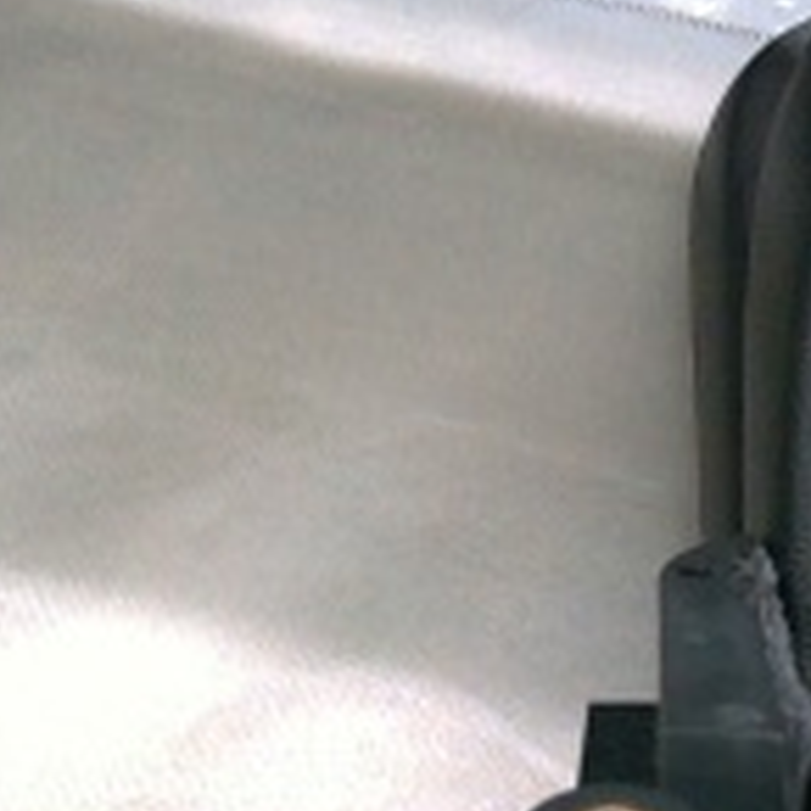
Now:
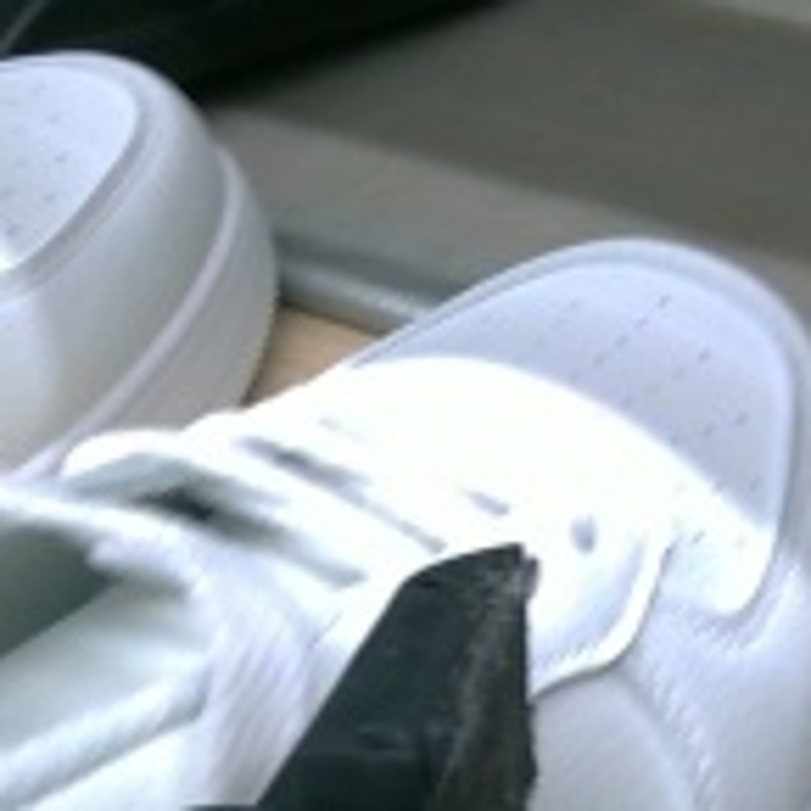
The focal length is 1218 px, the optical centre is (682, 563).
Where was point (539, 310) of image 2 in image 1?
out of view
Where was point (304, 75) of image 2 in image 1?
out of view
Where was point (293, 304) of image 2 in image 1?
out of view
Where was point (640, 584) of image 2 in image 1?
out of view
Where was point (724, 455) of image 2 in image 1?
out of view
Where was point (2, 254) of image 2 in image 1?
out of view
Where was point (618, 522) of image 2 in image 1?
out of view
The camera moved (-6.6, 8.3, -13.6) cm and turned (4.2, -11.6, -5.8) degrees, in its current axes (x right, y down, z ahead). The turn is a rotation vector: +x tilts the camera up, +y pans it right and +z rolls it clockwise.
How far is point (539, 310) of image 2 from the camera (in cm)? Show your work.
In image 1: out of view, so can't triangulate
Depth ≈ 19.4 cm
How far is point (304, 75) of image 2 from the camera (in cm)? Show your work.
In image 1: out of view, so can't triangulate
Depth ≈ 35.6 cm
